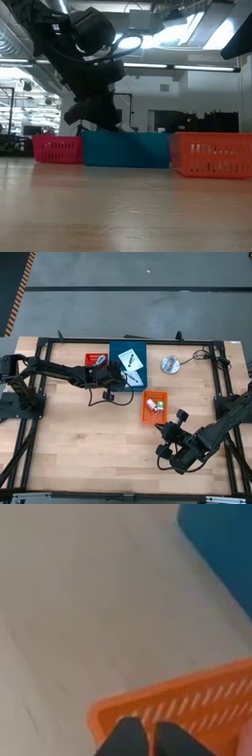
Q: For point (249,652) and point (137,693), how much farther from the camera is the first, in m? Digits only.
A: 0.110
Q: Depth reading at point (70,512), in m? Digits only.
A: 0.373
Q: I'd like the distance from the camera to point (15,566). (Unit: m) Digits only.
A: 0.328
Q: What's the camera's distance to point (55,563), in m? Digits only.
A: 0.338
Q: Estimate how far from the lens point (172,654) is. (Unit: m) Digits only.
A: 0.315
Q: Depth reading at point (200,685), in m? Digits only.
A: 0.238
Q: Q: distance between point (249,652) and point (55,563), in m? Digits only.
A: 0.139
